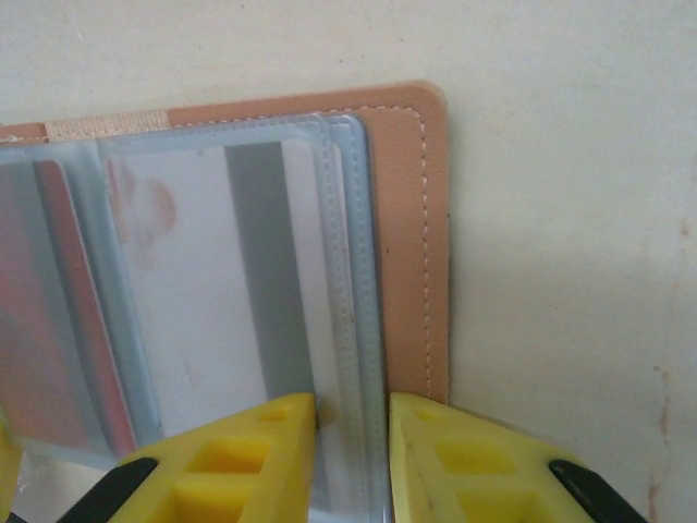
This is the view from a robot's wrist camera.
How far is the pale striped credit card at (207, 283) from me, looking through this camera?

About 9.4 cm

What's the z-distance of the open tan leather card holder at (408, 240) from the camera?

About 7.8 cm

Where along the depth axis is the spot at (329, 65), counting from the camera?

About 8.1 cm

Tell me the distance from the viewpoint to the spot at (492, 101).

About 7.2 cm

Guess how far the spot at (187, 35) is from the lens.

About 9.2 cm

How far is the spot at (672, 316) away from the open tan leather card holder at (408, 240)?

About 4.5 cm

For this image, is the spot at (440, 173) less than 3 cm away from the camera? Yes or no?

No

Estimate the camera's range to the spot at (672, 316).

About 6.9 cm

